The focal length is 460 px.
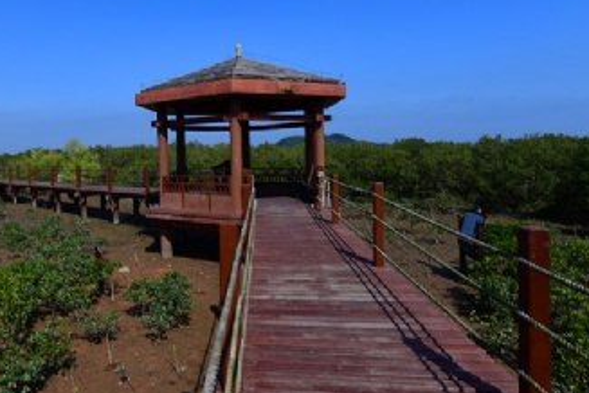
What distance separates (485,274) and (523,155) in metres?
16.0

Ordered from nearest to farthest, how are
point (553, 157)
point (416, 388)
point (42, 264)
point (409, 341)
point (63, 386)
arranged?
point (416, 388) < point (409, 341) < point (63, 386) < point (42, 264) < point (553, 157)

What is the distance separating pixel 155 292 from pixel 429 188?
1970cm

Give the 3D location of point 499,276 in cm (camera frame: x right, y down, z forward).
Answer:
(395, 155, 1031)

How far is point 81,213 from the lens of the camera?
1911 centimetres

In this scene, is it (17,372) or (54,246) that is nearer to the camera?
(17,372)

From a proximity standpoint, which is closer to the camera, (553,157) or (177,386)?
(177,386)

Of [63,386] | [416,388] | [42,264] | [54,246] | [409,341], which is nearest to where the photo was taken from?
[416,388]

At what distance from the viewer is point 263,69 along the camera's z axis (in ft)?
38.9

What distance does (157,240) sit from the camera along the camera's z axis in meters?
14.8

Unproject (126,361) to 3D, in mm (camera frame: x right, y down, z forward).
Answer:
(-2598, 2529, 6993)

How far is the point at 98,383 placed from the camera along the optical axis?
631 cm

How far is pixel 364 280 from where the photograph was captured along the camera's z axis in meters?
6.43

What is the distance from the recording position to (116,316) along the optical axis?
7.86m

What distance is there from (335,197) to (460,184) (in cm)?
1698

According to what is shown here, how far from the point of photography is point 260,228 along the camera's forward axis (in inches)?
384

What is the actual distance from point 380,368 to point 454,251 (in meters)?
13.1

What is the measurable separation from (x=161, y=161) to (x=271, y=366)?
31.5 ft

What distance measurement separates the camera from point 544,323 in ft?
11.4

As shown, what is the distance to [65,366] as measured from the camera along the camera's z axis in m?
6.58

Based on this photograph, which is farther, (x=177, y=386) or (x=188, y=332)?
(x=188, y=332)

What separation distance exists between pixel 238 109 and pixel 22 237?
844cm

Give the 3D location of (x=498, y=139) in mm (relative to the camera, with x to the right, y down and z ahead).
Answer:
(11082, -3313, 28413)
